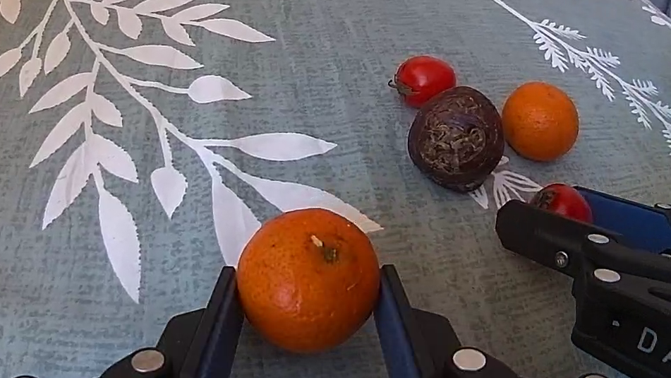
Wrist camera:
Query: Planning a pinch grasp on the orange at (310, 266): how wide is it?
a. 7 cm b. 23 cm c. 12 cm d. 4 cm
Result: d.
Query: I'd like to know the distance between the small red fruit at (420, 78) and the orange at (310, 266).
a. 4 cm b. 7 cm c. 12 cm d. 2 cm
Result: c.
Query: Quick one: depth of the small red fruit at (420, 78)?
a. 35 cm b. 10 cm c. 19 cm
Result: c.
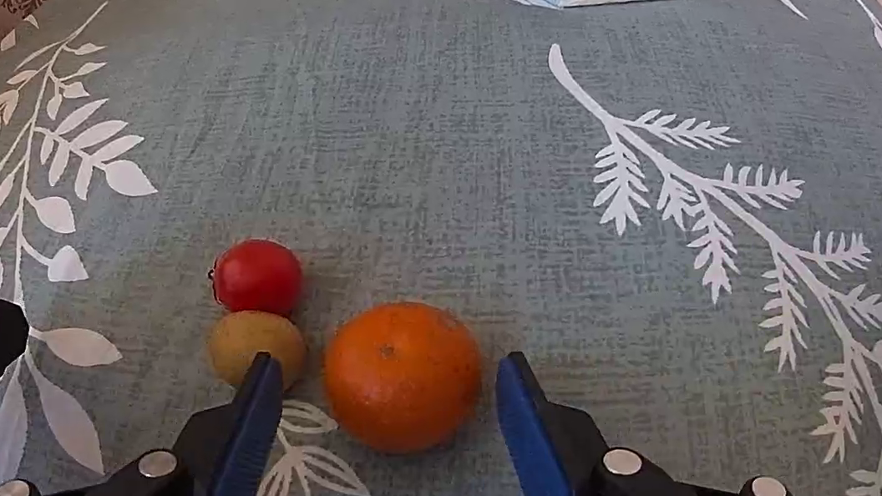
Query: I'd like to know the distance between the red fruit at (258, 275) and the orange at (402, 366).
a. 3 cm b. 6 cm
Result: b.
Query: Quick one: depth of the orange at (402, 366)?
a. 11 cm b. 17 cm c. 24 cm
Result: a.
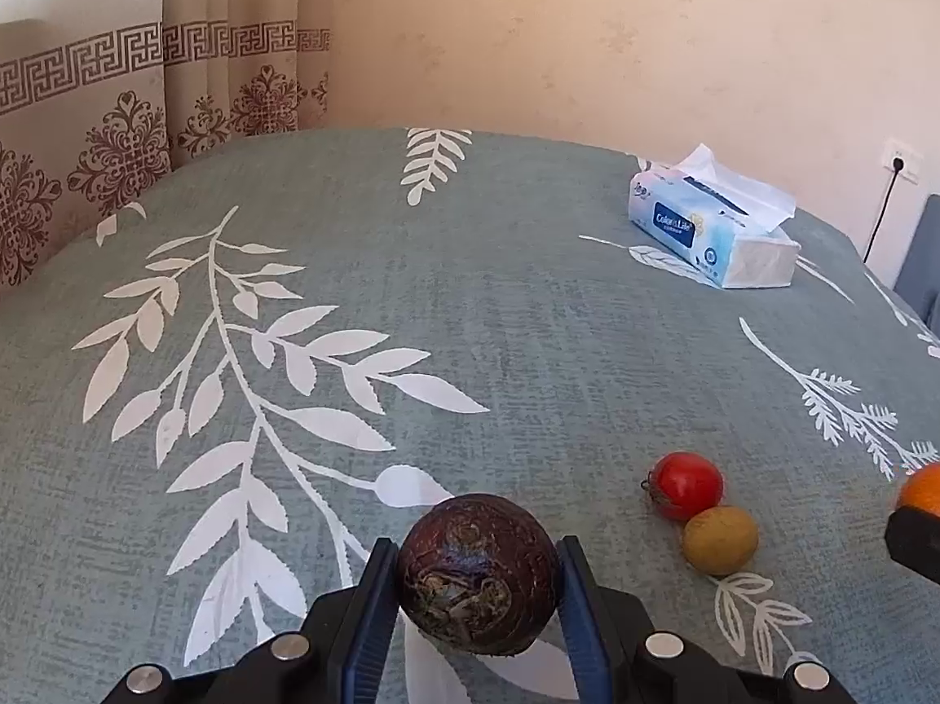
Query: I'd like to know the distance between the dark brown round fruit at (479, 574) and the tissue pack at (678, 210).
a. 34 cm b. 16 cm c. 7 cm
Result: a.
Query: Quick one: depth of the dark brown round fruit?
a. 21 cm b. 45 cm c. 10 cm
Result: c.
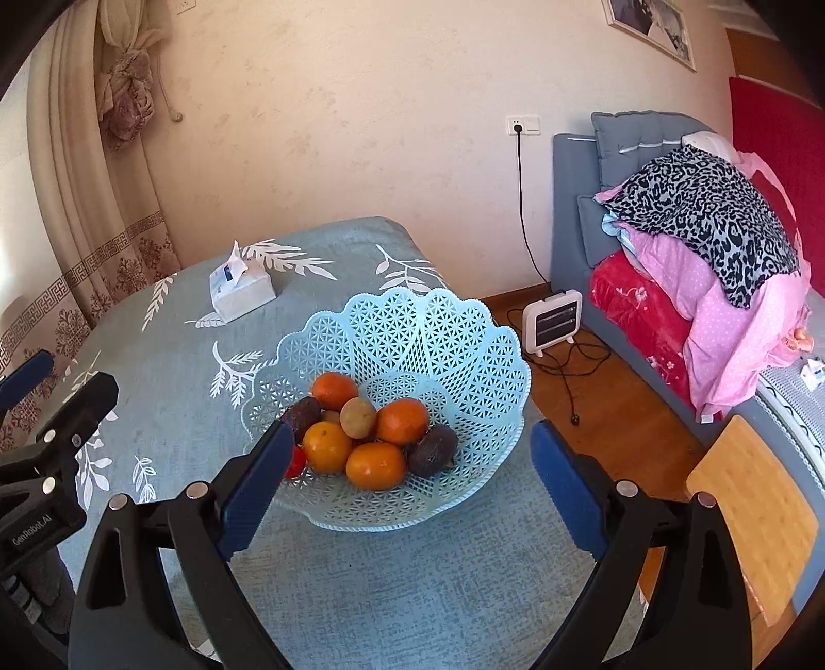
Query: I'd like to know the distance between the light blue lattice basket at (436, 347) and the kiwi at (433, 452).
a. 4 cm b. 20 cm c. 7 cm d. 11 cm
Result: d.
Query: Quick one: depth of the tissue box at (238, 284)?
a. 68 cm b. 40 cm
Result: b.
